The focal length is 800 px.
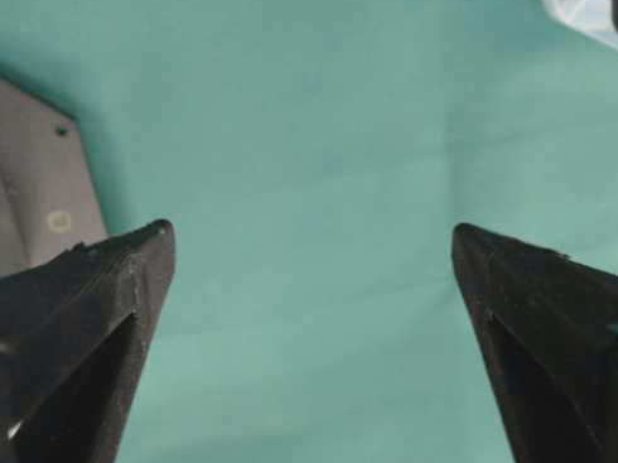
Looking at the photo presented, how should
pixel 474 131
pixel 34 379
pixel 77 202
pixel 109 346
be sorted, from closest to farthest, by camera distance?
pixel 34 379
pixel 109 346
pixel 77 202
pixel 474 131

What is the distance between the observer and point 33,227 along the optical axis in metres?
0.397

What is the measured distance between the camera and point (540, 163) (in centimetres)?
44.3

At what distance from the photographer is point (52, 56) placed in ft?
1.220

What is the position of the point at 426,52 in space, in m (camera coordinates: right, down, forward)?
(0.060, -0.091, 0.404)

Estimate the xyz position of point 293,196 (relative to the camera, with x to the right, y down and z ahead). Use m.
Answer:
(-0.008, -0.019, 0.425)

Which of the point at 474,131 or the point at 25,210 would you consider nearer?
the point at 25,210

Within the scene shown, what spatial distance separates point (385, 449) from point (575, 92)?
0.249 m

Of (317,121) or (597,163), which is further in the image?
(597,163)

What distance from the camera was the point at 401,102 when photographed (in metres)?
0.413

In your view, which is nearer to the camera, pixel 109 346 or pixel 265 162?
pixel 109 346

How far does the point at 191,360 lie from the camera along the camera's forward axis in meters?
0.460

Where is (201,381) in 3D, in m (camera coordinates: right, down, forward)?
(-0.062, 0.087, 0.468)

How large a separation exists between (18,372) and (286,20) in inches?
12.28

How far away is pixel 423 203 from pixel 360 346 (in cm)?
9.6

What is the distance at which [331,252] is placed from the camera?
44.5cm

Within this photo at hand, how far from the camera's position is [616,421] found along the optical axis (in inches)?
3.69

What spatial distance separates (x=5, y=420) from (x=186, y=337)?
362mm

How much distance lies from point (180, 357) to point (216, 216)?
9.0 cm

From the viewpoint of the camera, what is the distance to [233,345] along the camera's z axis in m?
0.460

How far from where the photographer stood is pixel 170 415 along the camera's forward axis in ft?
1.559

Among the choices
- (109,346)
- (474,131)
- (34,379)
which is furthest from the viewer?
(474,131)

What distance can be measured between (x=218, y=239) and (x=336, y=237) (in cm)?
6.4
